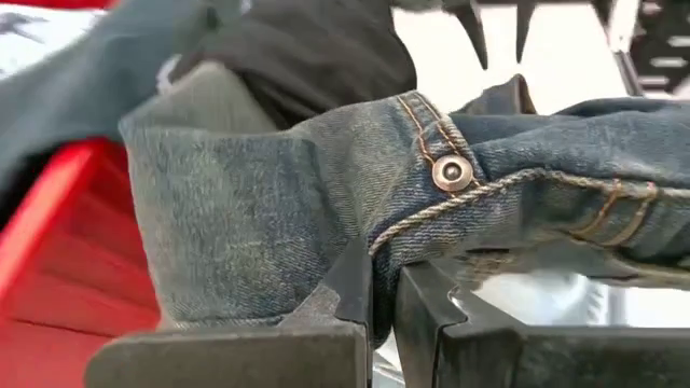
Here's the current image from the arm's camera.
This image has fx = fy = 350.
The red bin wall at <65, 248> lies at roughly 24 cm from the camera.
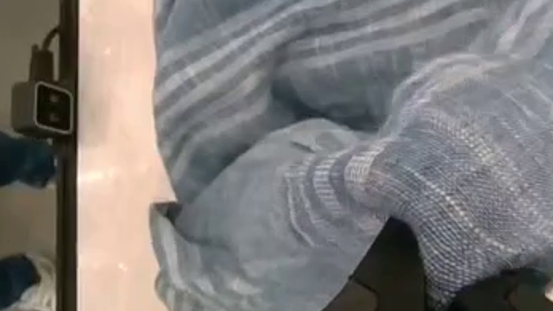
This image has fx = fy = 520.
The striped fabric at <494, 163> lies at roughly 10 cm from the camera.
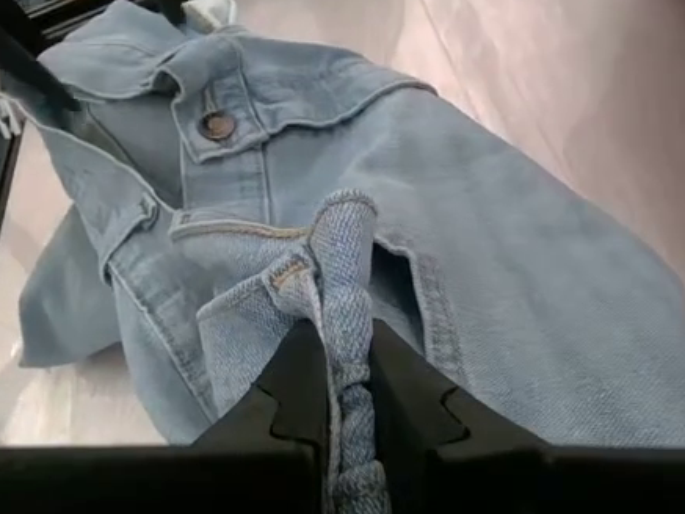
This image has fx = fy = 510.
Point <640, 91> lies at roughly 34 cm from the camera.
